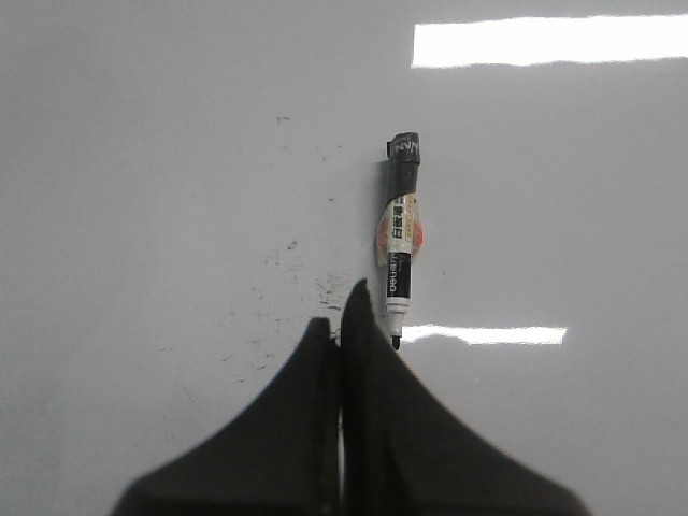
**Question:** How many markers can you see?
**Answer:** Just one.

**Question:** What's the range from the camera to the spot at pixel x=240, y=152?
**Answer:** 36.7 centimeters from the camera.

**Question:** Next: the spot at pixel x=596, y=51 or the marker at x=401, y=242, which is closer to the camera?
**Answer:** The marker at x=401, y=242 sits closer.

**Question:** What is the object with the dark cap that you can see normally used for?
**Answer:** It is a marker, normally used for writing or drawing.

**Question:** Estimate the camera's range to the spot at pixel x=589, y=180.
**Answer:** Depth: 35.9 centimeters.

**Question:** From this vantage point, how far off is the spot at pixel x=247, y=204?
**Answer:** Depth: 35.7 centimeters.

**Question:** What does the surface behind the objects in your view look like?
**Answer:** It is a smooth, pale grey or white surface with some dark smudges and bright reflections on it.

